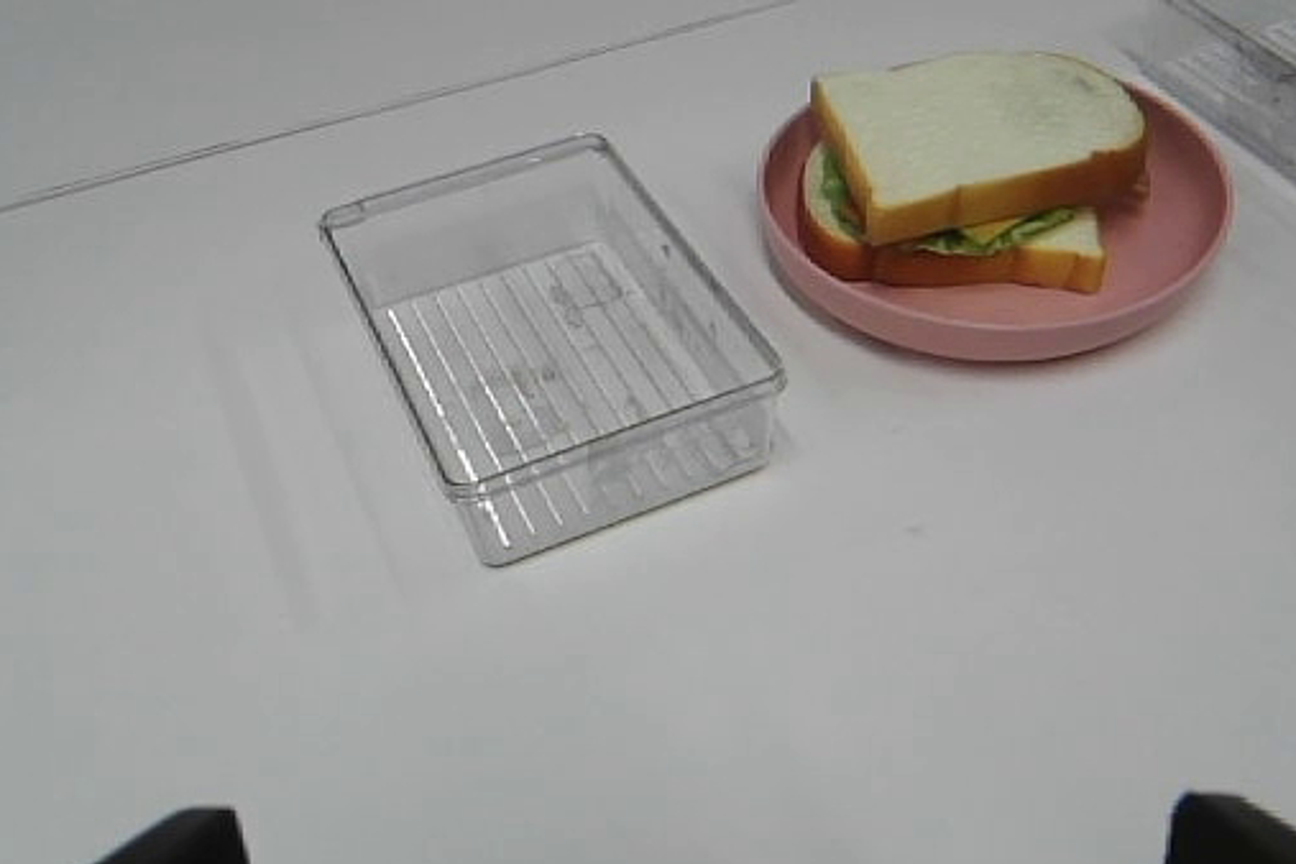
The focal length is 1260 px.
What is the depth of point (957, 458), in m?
0.500
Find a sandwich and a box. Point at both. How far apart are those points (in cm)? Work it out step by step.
Sandwich: pixel (972, 167), depth ≈ 53.5 cm
Box: pixel (581, 371), depth ≈ 54.3 cm
Offset across the image ≈ 18.7 cm
Depth offset = 54.3 − 53.5 = 0.8 cm
Distance = √(offset across the image² + depth offset²) = √(18.7² + 0.8²) = 18.7 cm
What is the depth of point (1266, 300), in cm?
55.5
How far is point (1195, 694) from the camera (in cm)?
42.4
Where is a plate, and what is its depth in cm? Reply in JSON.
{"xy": [1164, 241], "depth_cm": 57.2}
